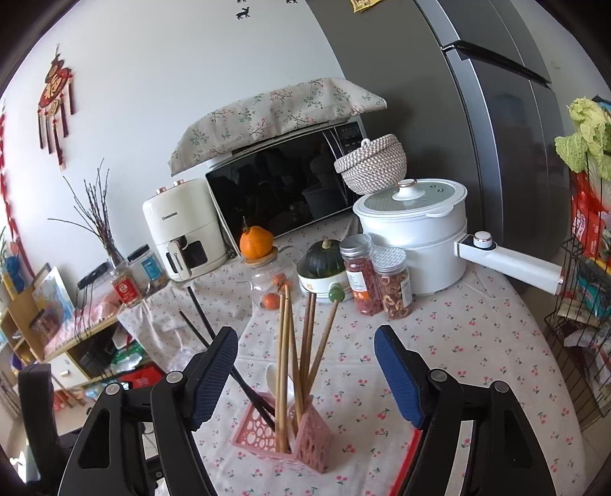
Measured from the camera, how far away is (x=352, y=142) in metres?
0.579

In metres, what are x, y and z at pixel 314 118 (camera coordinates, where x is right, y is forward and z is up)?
(0.018, 0.516, 0.385)

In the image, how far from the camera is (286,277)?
58.9cm

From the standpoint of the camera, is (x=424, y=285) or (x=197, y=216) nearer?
(x=424, y=285)

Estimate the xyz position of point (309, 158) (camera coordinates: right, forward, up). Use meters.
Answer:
(0.006, 0.581, 0.295)

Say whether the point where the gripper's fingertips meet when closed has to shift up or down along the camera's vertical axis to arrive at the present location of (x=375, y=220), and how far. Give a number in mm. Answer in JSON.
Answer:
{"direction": "up", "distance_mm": 119}

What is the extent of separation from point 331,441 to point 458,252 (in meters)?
0.362

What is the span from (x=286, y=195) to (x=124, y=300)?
0.652 metres

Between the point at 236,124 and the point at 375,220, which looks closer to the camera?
the point at 375,220

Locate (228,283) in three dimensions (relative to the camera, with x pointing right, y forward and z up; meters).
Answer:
(-0.245, 0.700, -0.045)

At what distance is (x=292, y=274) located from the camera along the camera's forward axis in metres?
0.586

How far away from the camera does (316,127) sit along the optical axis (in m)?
0.550

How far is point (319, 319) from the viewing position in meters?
0.477

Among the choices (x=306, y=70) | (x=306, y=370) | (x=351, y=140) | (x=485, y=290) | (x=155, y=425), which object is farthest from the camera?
(x=306, y=70)

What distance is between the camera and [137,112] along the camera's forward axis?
612mm

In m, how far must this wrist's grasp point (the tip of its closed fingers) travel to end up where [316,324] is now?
0.348

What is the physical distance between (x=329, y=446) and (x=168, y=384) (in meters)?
0.267

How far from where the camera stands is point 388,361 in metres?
0.090

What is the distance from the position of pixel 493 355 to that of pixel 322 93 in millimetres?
680

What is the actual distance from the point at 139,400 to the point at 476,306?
1.517 ft

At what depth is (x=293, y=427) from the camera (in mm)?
213

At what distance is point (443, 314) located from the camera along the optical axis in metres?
0.364

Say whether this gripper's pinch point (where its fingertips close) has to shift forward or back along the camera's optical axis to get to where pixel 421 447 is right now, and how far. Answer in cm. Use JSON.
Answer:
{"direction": "back", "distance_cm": 8.6}

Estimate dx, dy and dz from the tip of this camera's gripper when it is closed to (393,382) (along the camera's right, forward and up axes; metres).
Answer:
(0.034, -0.046, -0.010)

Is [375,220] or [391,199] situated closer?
[375,220]

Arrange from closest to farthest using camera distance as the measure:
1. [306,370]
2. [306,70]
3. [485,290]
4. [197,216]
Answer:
[306,370]
[485,290]
[197,216]
[306,70]

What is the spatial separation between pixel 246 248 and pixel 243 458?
41.7 cm
